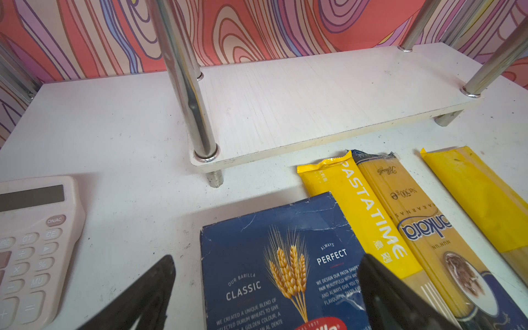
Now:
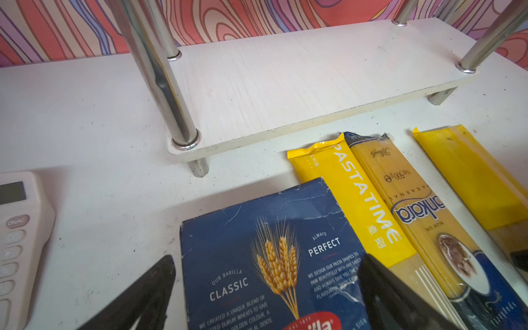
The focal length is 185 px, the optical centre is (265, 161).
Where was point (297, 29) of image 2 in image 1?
[308, 53]
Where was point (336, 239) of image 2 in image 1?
[343, 250]
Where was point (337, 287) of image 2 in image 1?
[344, 295]
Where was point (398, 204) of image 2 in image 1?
[404, 221]
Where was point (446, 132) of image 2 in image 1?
[453, 153]
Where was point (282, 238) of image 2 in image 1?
[292, 247]
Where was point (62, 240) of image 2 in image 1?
[91, 240]
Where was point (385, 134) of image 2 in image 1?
[392, 153]
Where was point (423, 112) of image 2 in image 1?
[430, 132]
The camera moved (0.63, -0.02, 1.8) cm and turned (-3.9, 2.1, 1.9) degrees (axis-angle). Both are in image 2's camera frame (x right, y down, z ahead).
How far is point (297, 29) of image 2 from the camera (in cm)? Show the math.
Same point in image 1: (308, 53)
Lens distortion: small, but non-square pixels can throw off triangulation
Estimated depth ~ 50.9 cm
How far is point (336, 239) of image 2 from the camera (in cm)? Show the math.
Same point in image 1: (343, 250)
Lens distortion: small, but non-square pixels can throw off triangulation
Estimated depth ~ 15.5 cm
